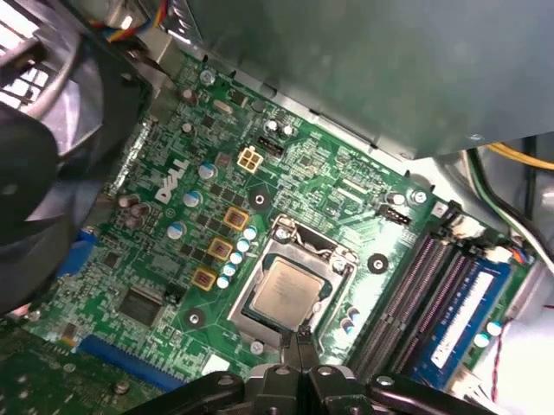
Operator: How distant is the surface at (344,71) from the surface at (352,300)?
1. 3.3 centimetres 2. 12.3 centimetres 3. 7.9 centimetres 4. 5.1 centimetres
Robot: 2. 12.3 centimetres
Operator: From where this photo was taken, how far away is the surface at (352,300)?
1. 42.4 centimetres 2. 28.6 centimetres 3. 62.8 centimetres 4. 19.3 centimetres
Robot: 4. 19.3 centimetres
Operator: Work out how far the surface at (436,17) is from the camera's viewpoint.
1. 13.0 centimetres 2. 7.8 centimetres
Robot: 2. 7.8 centimetres
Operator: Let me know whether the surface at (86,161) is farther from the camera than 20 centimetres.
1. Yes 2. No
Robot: 2. No
